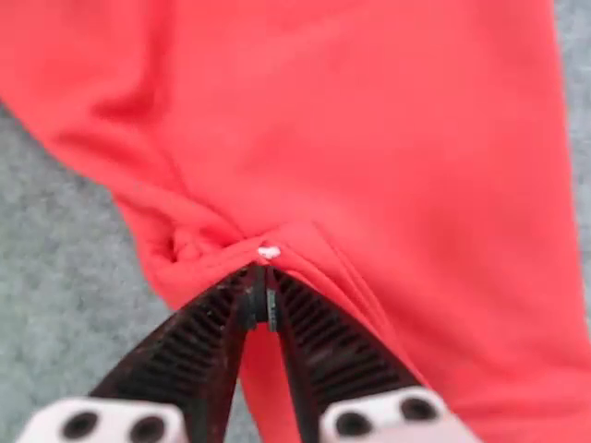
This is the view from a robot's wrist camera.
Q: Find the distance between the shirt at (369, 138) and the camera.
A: 13.2 cm.
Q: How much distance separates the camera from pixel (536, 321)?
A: 15.1 cm.
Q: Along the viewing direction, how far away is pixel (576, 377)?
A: 15.6 cm.
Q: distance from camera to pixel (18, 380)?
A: 16.5 cm.
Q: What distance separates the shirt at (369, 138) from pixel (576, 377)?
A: 12.0 cm.
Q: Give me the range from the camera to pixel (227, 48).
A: 12.5 cm.
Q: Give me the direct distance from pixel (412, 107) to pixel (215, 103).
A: 6.1 cm.
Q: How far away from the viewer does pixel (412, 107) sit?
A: 13.3 cm.
